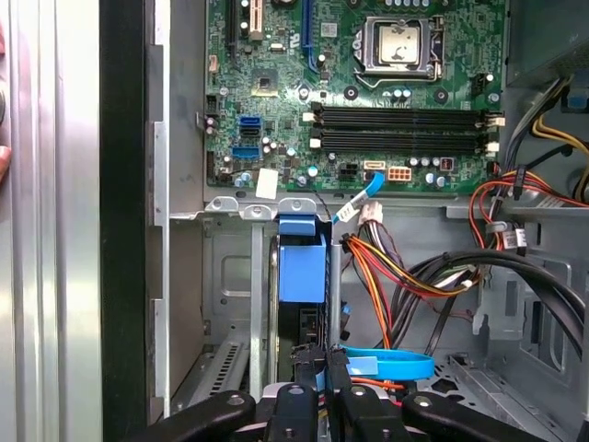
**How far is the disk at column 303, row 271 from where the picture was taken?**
The disk at column 303, row 271 sits about 170 millimeters away.

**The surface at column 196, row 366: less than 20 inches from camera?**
Yes.

